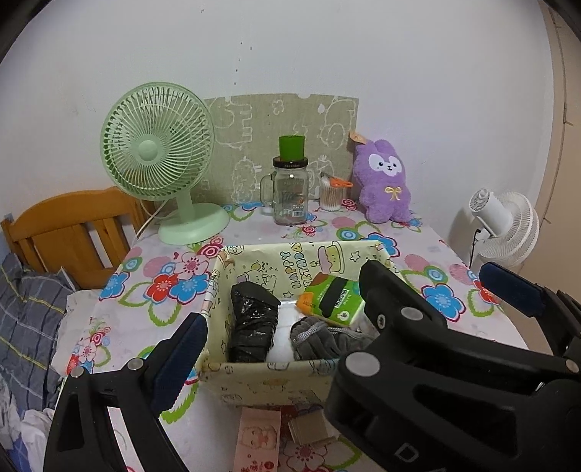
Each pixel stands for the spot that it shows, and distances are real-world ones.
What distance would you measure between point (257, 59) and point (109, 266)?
80.5cm

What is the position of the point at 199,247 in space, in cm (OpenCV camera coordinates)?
(-18.4, 2.2, 45.2)

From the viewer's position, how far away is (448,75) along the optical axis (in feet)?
1.522

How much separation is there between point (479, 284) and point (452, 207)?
48.7cm

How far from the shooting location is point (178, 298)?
332mm

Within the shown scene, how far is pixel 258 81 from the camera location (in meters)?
0.475

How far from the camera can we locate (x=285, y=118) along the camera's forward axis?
533mm

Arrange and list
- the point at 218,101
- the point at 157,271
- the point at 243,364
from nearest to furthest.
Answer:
the point at 243,364
the point at 157,271
the point at 218,101

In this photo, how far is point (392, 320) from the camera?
6.6cm

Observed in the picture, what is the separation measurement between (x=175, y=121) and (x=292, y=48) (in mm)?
349

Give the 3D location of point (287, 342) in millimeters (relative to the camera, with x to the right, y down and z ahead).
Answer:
(-4, 111, 229)

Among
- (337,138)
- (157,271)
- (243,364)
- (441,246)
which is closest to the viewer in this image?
(243,364)

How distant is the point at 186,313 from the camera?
12.05 inches

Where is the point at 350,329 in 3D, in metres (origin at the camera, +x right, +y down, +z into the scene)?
(0.060, 0.093, 0.216)

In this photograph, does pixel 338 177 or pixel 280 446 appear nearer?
pixel 280 446

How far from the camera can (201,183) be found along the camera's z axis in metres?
0.592

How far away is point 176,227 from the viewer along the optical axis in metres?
0.481

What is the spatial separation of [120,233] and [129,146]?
421 millimetres

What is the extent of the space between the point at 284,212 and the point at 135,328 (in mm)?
361

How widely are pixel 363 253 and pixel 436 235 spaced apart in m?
0.328

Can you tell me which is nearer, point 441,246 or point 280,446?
point 280,446

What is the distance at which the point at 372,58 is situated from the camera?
1.485 ft

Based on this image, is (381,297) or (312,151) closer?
(381,297)
